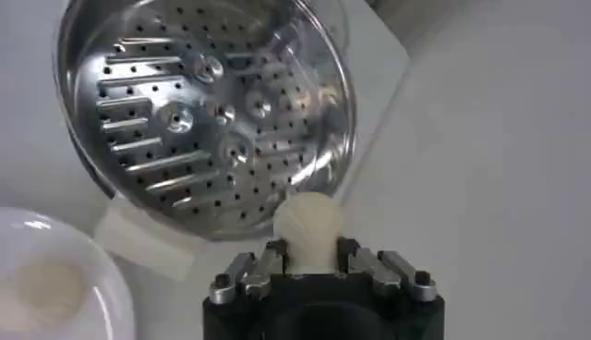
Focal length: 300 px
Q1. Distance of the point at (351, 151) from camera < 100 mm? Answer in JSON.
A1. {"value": false}

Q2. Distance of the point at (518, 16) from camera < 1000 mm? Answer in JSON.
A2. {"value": true}

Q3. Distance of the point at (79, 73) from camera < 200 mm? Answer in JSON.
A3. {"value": false}

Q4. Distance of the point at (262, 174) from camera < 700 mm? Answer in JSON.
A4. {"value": true}

